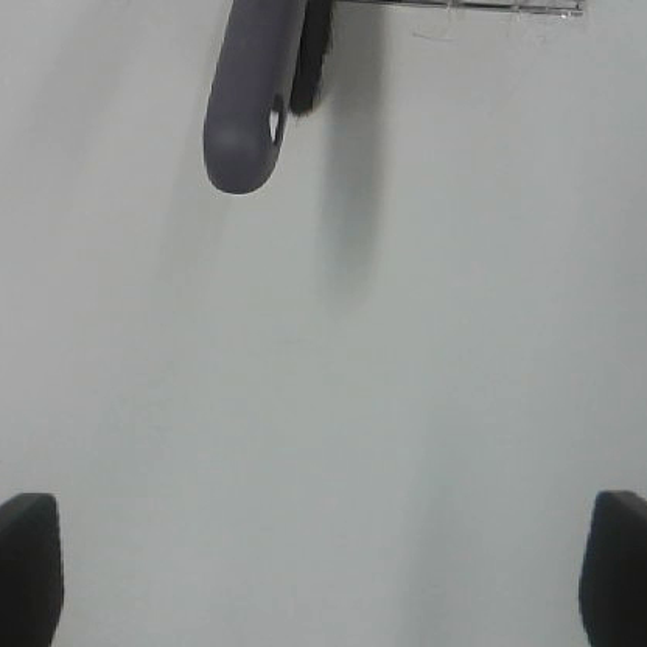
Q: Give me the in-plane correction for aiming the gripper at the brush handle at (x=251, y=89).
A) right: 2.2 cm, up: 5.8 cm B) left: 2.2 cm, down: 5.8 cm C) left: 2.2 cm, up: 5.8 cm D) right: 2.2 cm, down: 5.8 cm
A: C) left: 2.2 cm, up: 5.8 cm
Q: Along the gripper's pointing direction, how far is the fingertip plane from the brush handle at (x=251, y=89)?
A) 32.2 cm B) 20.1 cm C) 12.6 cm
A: B) 20.1 cm
